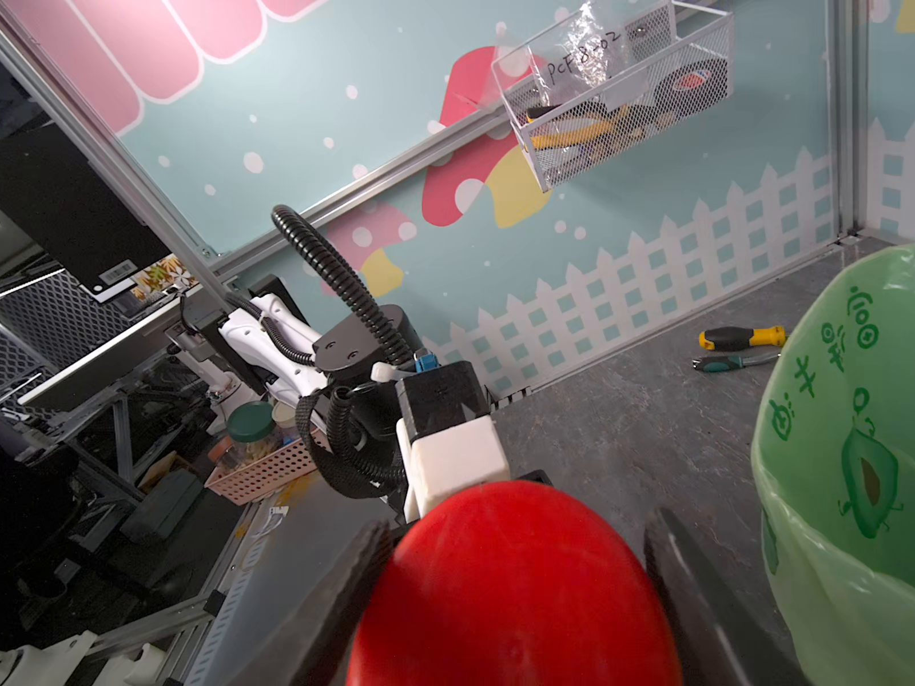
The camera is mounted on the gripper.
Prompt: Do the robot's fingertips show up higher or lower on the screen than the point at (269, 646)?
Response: In the image, the robot's fingertips appear higher than the point at (269, 646).

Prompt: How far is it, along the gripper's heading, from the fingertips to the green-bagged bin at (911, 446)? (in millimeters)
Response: Estimated 129 millimeters.

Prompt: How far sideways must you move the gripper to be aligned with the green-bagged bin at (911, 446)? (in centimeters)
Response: Just about 25.8 centimeters right.

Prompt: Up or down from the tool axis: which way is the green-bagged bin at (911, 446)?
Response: Move down.

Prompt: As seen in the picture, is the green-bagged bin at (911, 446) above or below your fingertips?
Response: In the picture, the green-bagged bin at (911, 446) is above the fingertips.

